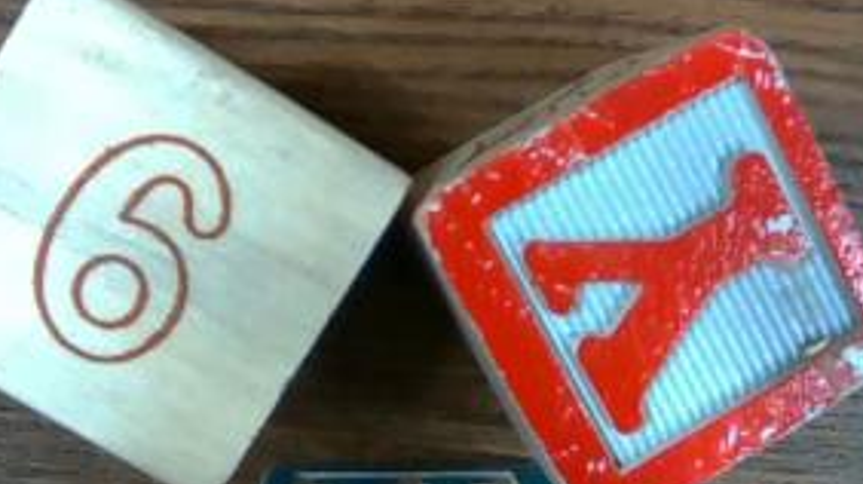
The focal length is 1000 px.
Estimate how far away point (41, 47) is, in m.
0.071
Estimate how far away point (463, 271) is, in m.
0.075
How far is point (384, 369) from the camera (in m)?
0.106
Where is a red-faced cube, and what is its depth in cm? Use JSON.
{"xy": [638, 231], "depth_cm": 7.6}
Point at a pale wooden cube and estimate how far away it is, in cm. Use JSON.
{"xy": [148, 215], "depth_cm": 7.3}
